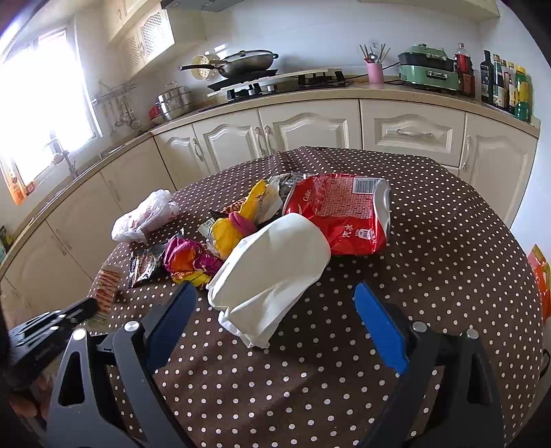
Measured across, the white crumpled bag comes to 2 inches.
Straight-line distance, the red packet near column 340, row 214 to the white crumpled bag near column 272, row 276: 3 inches.
